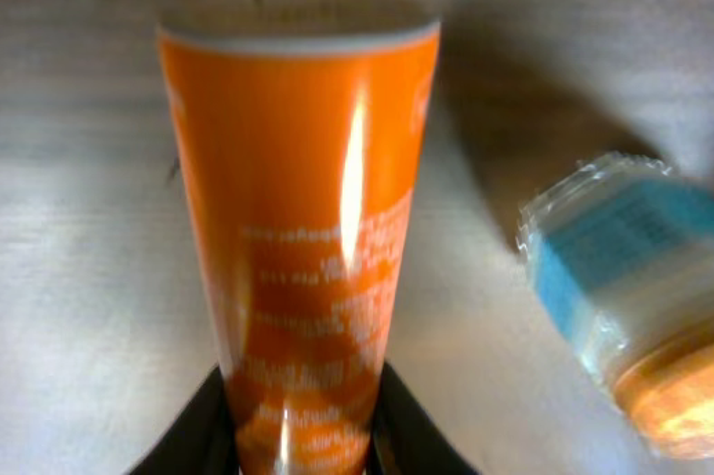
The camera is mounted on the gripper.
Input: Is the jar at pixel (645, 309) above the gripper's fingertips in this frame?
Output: yes
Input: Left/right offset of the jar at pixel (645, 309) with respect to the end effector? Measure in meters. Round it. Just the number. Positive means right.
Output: 0.06
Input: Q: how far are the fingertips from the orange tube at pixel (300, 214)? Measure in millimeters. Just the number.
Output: 55
